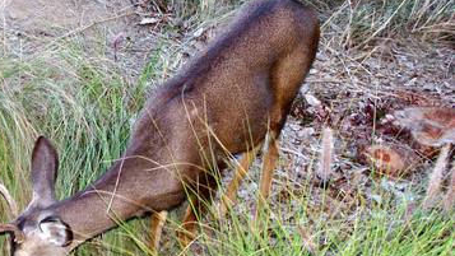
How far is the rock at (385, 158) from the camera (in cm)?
617.2
